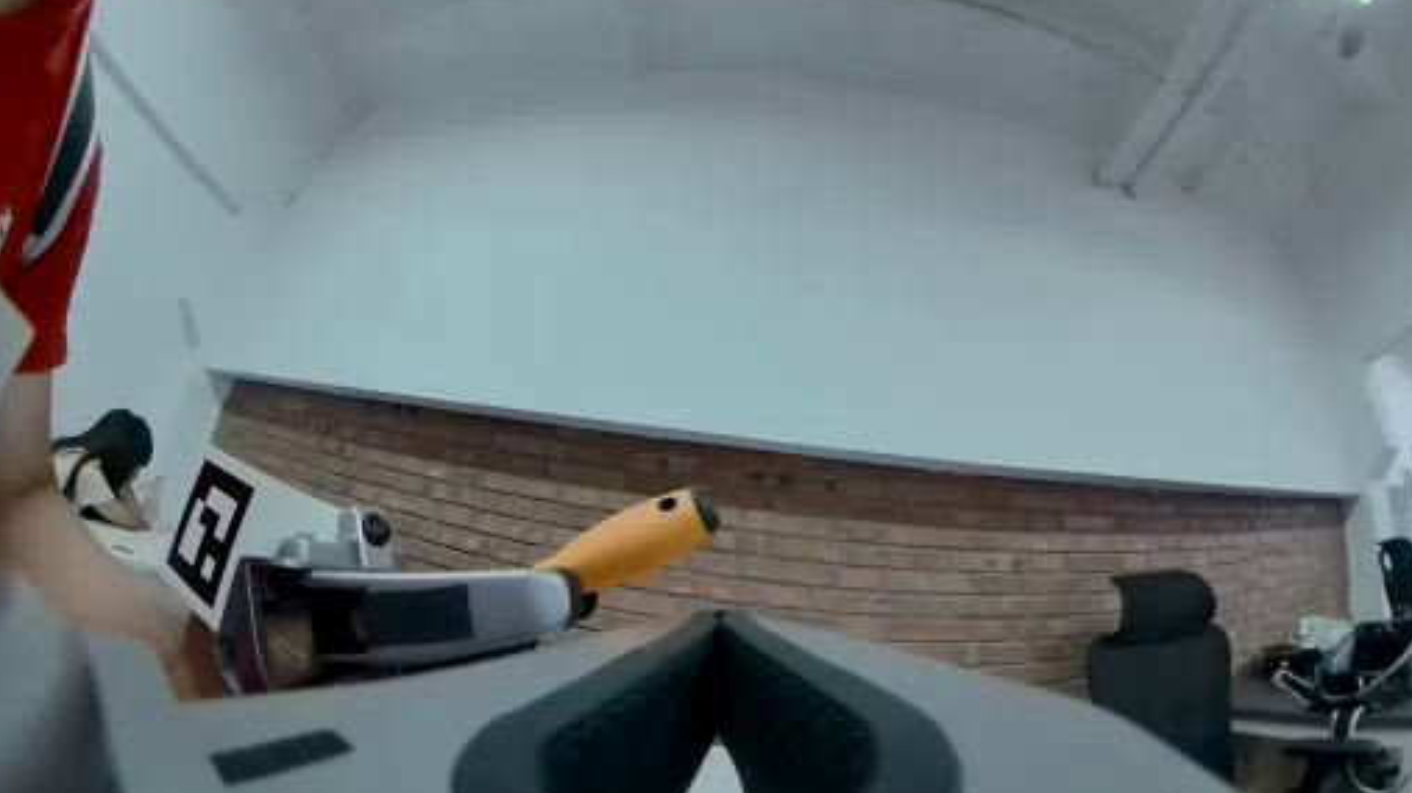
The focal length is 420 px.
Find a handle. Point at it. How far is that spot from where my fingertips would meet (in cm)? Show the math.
Where the fingertips would meet: at (690, 605), depth ≈ 10.7 cm
Handle: at (641, 541), depth ≈ 15.2 cm
Ahead = object depth - fingertip depth = 15.2 - 10.7 = 4.5 cm
Right of the fingertips ≈ -2.1 cm
Down from the fingertips ≈ -0.3 cm
Distance = √(ahead² + right² + down²) = √(4.5² + (-2.1)² + (-0.3)²) = 5.0 cm
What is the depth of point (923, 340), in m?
1.061
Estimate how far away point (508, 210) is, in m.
1.286
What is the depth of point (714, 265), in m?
1.162
